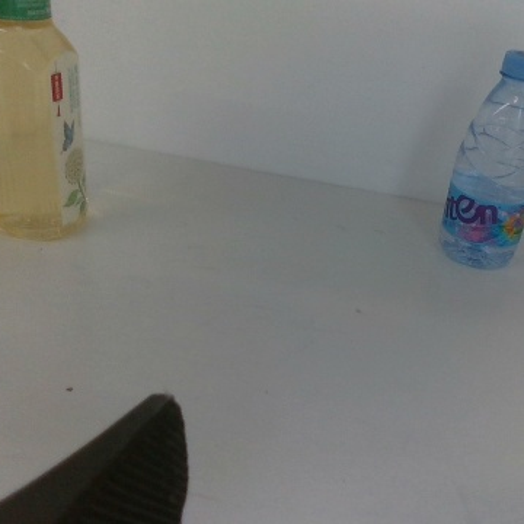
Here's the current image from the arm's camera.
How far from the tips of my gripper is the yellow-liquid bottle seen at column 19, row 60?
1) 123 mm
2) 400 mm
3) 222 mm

2

